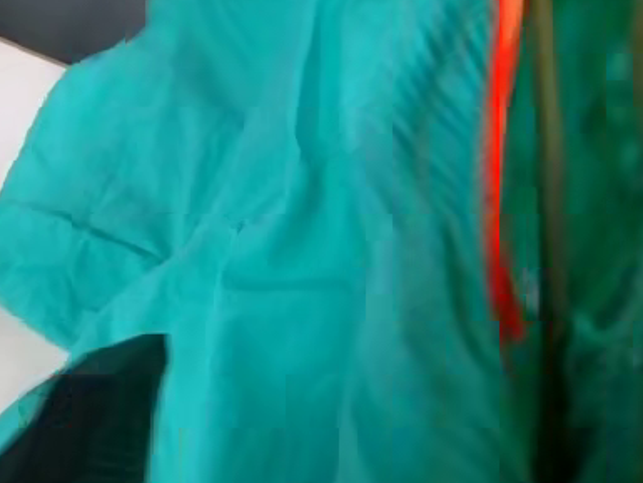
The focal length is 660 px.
Q1. depth from camera for the spot at pixel <181, 54>
A1. around 24.2 centimeters

Q2. I'd like the distance from the camera to the spot at pixel <318, 211>.
A2. around 15.2 centimeters

Q3. Quick one: depth of the spot at pixel <219, 64>?
A3. around 23.2 centimeters

Q4. Need depth of the spot at pixel <166, 276> from the camera.
A4. around 19.4 centimeters

Q5. Is the spot at pixel <136, 253> or the spot at pixel <161, 298> the nearer one?
A5. the spot at pixel <161, 298>

Q6. Depth of the spot at pixel <27, 228> from the viewer?
A6. around 22.3 centimeters

Q7. how far away is the spot at pixel <181, 54> from the spot at pixel <136, 253>
A7. around 7.5 centimeters

